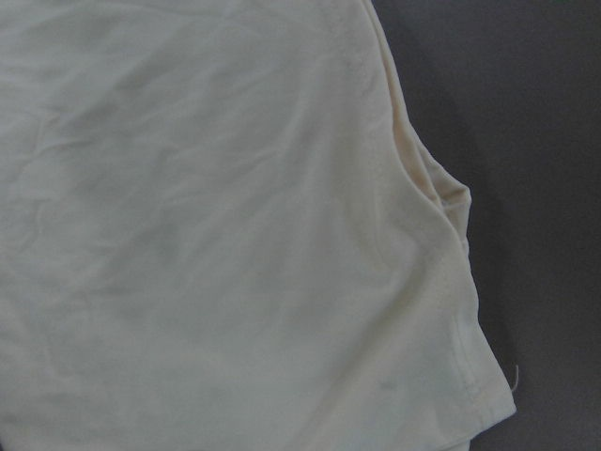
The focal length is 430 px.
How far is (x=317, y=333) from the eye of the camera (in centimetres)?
22.5

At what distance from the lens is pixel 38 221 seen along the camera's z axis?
251 millimetres

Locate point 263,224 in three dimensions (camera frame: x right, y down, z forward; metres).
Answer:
(-0.020, 0.000, 0.228)

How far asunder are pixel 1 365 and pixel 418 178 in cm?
26.2

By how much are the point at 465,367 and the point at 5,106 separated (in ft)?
0.95

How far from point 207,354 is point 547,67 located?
0.736ft

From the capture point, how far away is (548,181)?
20.4 centimetres

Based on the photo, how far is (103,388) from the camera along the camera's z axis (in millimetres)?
248

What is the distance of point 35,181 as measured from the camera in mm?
252

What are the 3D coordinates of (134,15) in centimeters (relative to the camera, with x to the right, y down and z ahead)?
(-9.2, -11.5, 23.9)

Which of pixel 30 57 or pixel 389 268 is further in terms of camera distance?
pixel 30 57

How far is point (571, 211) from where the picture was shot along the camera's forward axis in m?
0.20

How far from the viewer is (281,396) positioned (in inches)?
9.15

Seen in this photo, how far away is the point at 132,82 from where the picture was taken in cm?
24.1

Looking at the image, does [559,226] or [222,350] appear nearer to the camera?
[559,226]

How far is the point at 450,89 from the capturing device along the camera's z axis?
211 millimetres

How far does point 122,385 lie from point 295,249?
12.8cm

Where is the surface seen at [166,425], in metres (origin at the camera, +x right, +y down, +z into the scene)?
(-0.076, 0.114, 0.246)

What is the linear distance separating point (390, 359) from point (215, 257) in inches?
4.12

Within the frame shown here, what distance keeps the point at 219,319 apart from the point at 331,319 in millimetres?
62
